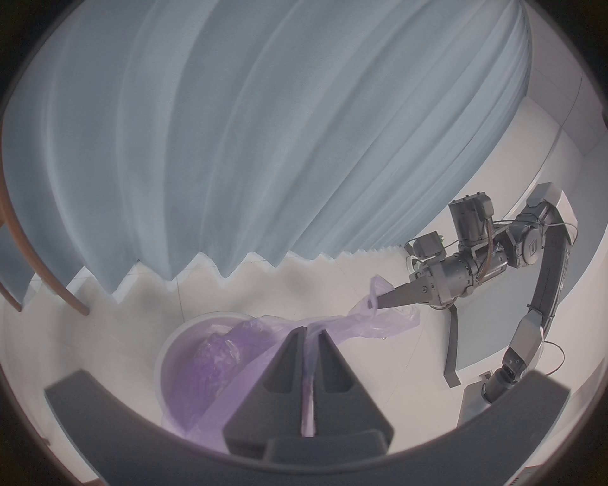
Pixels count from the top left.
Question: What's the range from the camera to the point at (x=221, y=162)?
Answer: 12.6 inches

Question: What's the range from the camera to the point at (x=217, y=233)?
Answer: 17.0 inches

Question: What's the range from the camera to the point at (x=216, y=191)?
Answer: 14.4 inches

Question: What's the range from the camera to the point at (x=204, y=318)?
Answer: 9.1 inches

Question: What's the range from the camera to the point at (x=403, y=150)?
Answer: 17.7 inches

